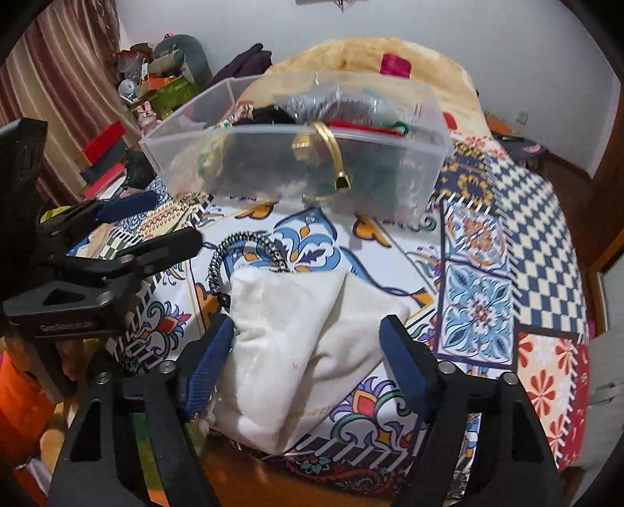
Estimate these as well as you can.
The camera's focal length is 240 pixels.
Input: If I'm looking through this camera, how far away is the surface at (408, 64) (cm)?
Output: 46.4cm
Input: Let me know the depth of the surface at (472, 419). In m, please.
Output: 0.091m
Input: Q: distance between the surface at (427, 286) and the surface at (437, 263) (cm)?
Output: 2.1cm
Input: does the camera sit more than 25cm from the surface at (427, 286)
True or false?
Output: false
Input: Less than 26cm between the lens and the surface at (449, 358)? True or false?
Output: true
